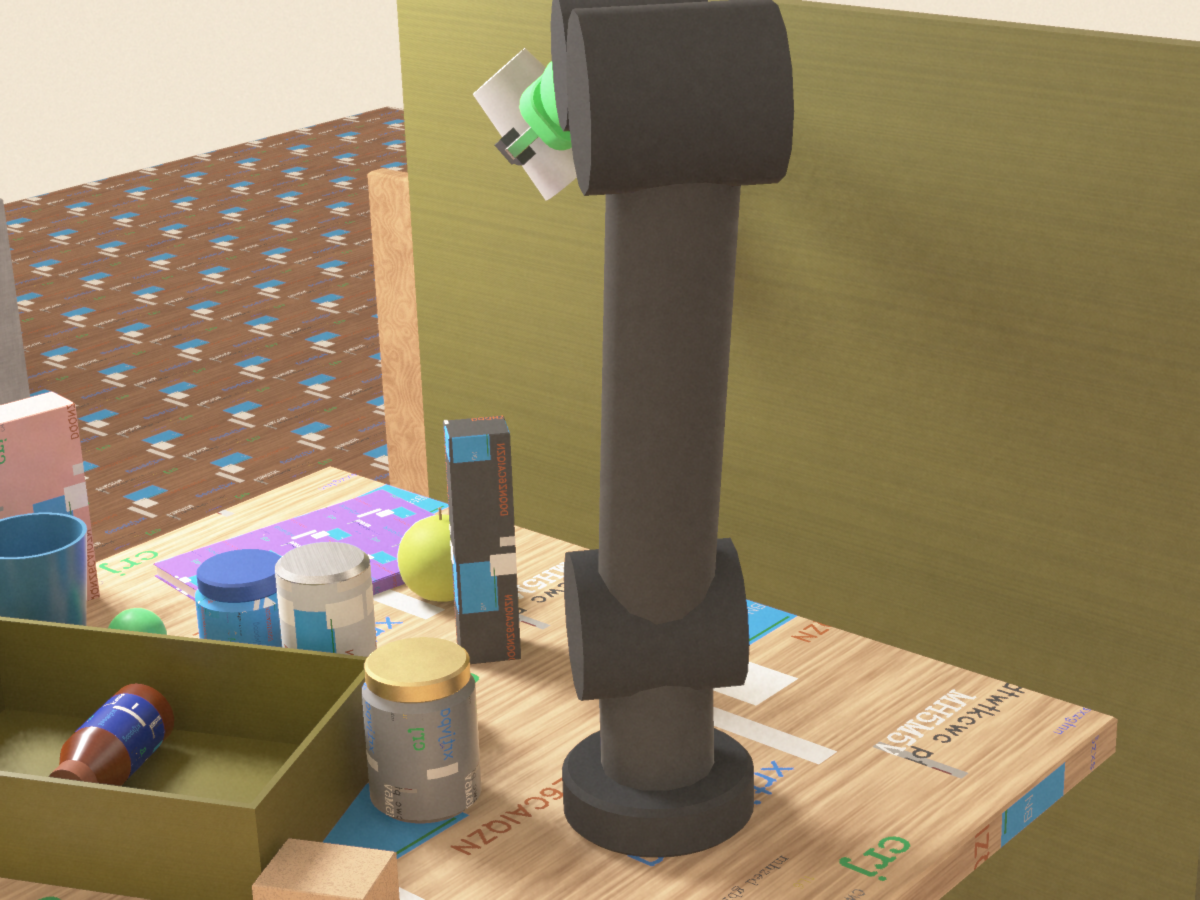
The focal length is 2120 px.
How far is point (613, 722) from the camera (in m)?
1.331
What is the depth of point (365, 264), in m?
5.853
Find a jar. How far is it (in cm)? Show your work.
Pixel: (421, 730)
Edges: (415, 637), (426, 822)
Apparent size = sqrt((426 - 415)^2 + (822 - 637)^2) = 185 px
Real size ≈ 11.9 cm
Distance = focal length * real size / apparent size = 2120 * 11.9 / 185 = 136.4 cm
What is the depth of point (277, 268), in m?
5.843
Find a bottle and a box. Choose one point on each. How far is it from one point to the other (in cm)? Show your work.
Bottle: pixel (117, 737), depth ≈ 140.2 cm
Box: pixel (483, 538), depth ≈ 154.5 cm
Difference across the image ≈ 26.6 cm
Depth difference = 154.5 - 140.2 = 14.3 cm
Total distance = sqrt(difference across the image^2 + depth difference^2) = sqrt(26.6^2 + 14.3^2) = 30.2 cm
